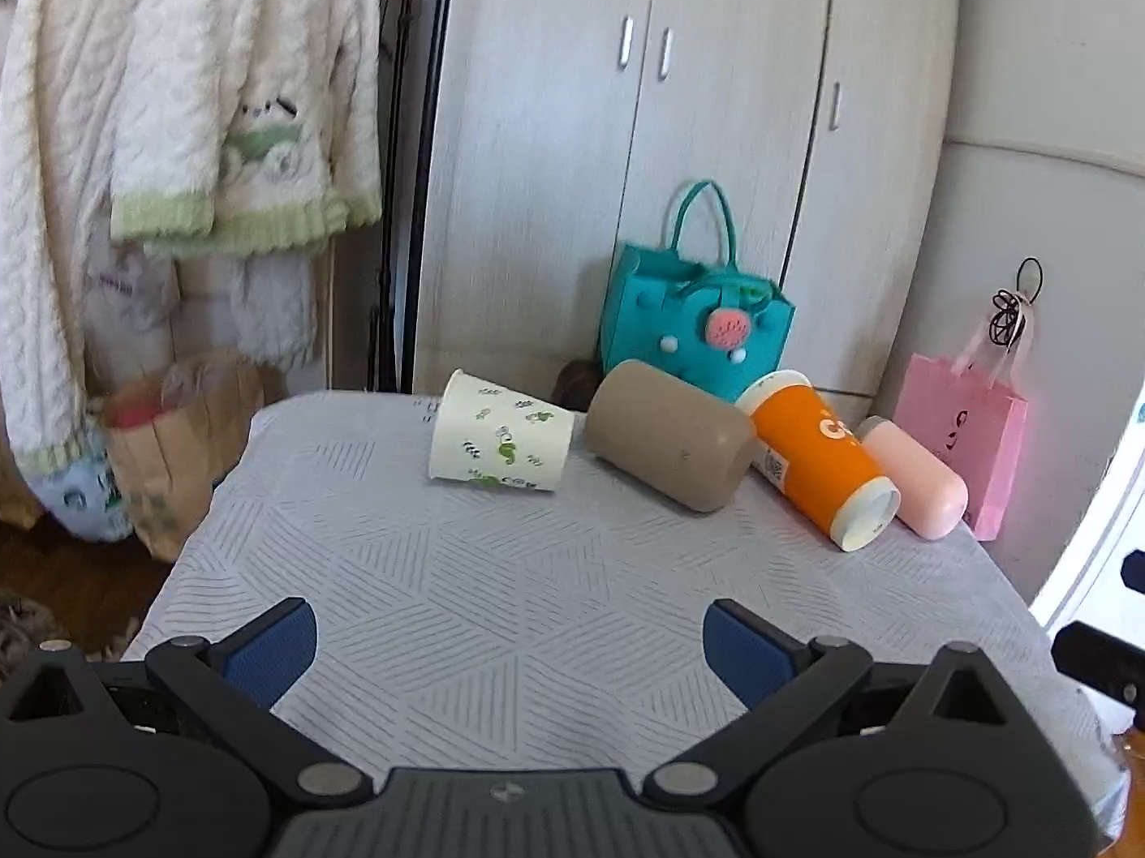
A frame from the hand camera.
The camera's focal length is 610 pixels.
Question: Planning a pinch grasp: is the white paper cup at <493, 435> narrower than the 60mm finger gap? (yes/no)
Answer: No

Question: Which is further off, the orange cup at <809, 454> or the teal bag at <714, 326>?
Answer: The teal bag

Question: How distant is the white paper cup at <493, 435> from the orange cup at <809, 454> (millimetres)?
Answer: 220mm

